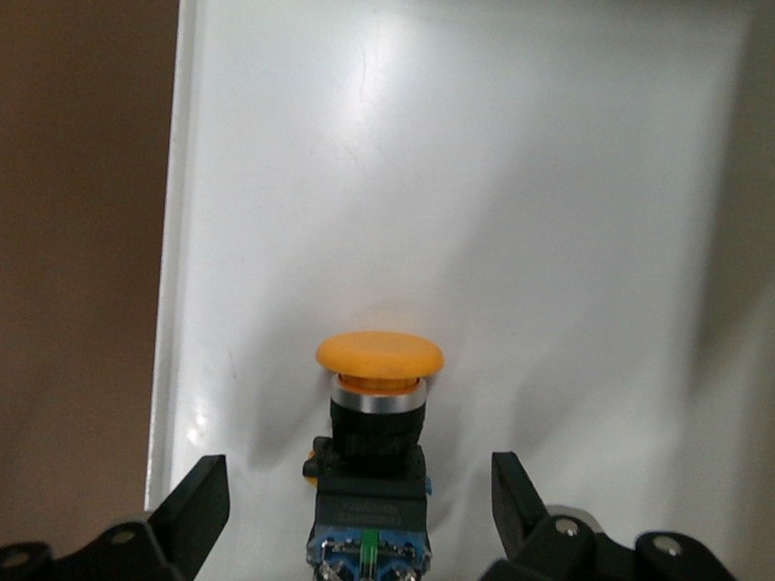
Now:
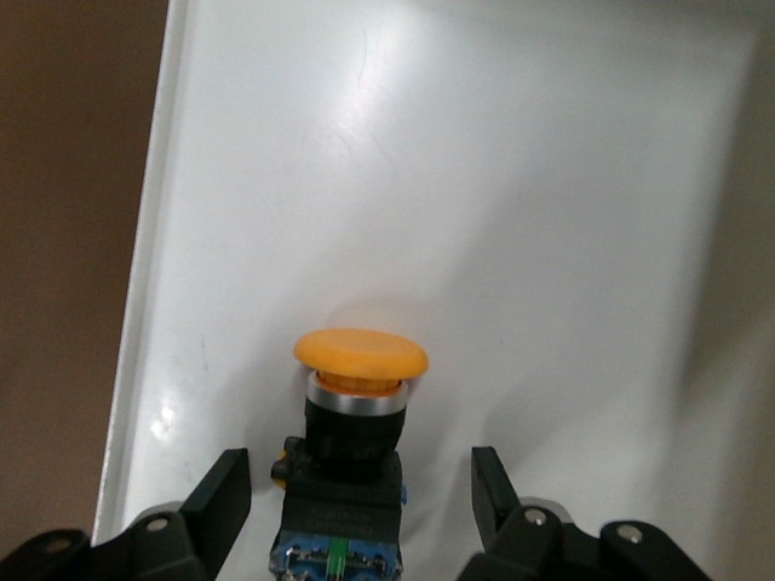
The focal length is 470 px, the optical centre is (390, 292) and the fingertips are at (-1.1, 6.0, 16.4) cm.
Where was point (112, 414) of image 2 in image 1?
[151, 425]
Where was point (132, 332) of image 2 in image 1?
[165, 347]
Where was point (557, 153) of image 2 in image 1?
[556, 146]
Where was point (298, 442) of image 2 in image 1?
[326, 441]
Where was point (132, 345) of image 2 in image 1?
[166, 360]
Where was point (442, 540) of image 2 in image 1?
[467, 527]
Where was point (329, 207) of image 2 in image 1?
[341, 217]
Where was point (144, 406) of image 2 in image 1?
[180, 415]
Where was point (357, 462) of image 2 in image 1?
[382, 457]
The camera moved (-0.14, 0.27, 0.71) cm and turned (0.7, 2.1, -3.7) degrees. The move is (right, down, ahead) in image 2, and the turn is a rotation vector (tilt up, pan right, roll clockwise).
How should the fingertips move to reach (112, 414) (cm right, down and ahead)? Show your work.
In image 1: (151, 425)
Lens distortion: small
Without the rotation = (151, 425) rotated by (-0.7, -2.1, 3.7) degrees = (120, 417)
Disparity in x = 120 − 112 = 8 px, too small to triangulate
Estimated depth ≈ 14.6 cm
Right of the camera = (x − centre x) × depth / focal length = (112 − 390) × 14.6 / 470 = -8.6 cm
Down from the camera = (y − centre y) × depth / focal length = (414 − 292) × 14.6 / 470 = 3.8 cm
Offset = (right, down, depth) − fingertips = (-8.6, 3.8, 14.6) − (-1.1, 6.0, 16.4) = (-7.5, -2.2, -1.8) cm
Is that point where the fingertips would close? no
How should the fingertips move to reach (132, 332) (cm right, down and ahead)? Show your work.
In image 1: (165, 347)
Lens distortion: small
Without the rotation = (165, 347) rotated by (-0.7, -2.1, 3.7) degrees = (140, 338)
Disparity in x = 140 − 132 = 8 px, too small to triangulate
Estimated depth ≈ 14.7 cm
Right of the camera = (x − centre x) × depth / focal length = (132 − 390) × 14.7 / 470 = -8.1 cm
Down from the camera = (y − centre y) × depth / focal length = (332 − 292) × 14.7 / 470 = 1.3 cm
Offset = (right, down, depth) − fingertips = (-8.1, 1.3, 14.7) − (-1.1, 6.0, 16.4) = (-7.0, -4.7, -1.7) cm
Is that point where the fingertips would close? no
